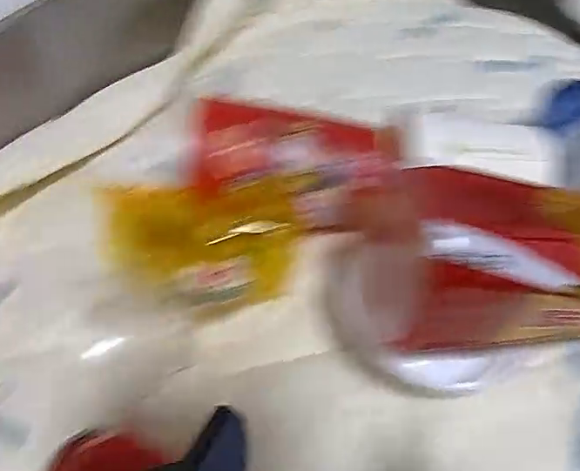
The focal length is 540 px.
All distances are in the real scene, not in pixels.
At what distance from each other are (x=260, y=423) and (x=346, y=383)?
0.146 ft

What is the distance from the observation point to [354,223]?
0.291 m

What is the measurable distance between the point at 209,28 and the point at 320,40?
110 millimetres

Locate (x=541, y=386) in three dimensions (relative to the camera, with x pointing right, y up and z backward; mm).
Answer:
(118, -72, -228)

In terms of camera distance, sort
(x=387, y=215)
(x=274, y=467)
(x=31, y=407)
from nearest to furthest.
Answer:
1. (x=387, y=215)
2. (x=274, y=467)
3. (x=31, y=407)

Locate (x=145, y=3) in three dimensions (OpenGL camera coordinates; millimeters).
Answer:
(-138, 204, -440)

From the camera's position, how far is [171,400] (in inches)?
9.73

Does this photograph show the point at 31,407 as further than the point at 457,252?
Yes

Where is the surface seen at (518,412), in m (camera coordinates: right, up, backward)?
(0.103, -0.082, -0.221)

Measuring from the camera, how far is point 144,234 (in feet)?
0.761

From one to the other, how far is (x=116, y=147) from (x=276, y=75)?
149mm

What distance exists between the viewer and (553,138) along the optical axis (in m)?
0.288

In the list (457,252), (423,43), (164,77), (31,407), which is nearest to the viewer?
(457,252)

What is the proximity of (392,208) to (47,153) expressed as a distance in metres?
0.286

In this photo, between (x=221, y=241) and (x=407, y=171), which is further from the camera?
(x=221, y=241)

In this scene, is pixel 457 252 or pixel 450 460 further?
pixel 450 460

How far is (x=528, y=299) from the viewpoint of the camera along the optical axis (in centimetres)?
18.6

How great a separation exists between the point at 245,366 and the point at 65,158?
0.220 meters

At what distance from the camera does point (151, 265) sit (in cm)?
22.8

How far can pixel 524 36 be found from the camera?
47.8 centimetres

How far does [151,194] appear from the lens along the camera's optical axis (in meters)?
0.243

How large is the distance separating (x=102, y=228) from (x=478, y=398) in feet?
0.819

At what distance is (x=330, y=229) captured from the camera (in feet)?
0.987
